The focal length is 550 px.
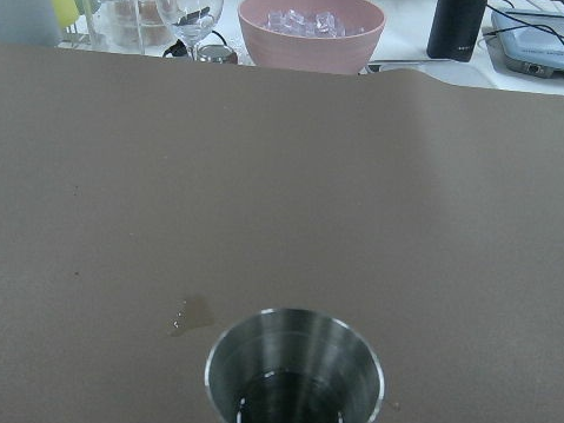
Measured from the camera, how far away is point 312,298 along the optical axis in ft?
1.060

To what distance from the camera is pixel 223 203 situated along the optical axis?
0.390 metres

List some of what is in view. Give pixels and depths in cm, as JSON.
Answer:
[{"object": "pink bowl", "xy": [311, 27], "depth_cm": 76.6}]

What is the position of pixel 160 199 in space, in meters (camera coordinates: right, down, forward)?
(-0.087, -0.008, 0.390)

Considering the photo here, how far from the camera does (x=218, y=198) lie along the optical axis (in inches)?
15.54

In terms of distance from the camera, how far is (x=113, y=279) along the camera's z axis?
326 mm

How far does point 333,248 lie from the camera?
0.359m

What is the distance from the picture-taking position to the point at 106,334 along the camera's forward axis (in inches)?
11.58

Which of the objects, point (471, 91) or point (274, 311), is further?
point (471, 91)

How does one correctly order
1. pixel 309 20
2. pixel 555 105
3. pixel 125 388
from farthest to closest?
pixel 309 20
pixel 555 105
pixel 125 388

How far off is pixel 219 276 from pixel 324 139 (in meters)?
0.180

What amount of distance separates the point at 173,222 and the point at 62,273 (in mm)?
79

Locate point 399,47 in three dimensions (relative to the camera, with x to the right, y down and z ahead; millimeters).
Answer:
(191, -265, 900)

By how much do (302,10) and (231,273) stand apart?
0.571m

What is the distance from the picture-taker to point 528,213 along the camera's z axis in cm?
39.8

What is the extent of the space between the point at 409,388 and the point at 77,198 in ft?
0.841

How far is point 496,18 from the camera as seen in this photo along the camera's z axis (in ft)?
3.128

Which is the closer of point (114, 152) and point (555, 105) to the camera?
point (114, 152)
